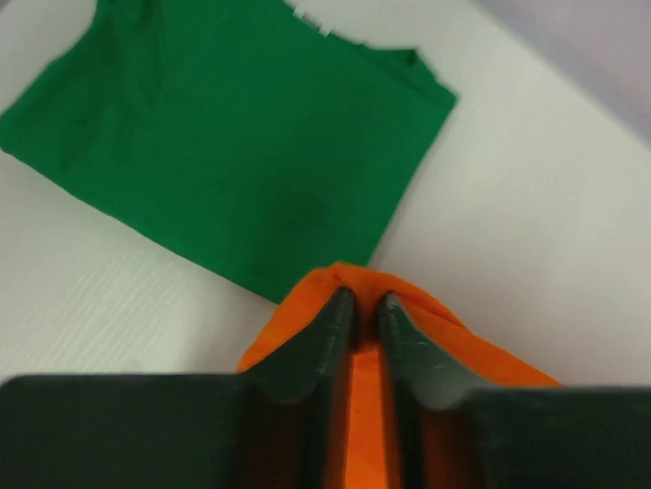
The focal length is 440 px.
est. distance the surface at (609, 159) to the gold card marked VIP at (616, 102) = not visible
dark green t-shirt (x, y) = (230, 144)
